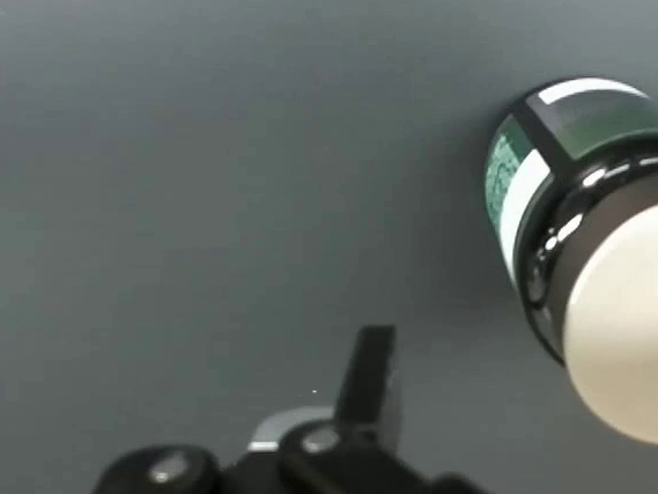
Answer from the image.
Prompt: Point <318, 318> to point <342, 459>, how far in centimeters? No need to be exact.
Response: 18

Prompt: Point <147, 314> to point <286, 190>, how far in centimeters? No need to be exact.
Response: 6

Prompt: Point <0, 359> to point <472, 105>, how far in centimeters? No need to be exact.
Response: 18

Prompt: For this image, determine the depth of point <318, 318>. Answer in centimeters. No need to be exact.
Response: 29

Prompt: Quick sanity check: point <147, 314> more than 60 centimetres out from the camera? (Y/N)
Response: N.

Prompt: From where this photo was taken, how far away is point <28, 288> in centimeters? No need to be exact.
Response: 29

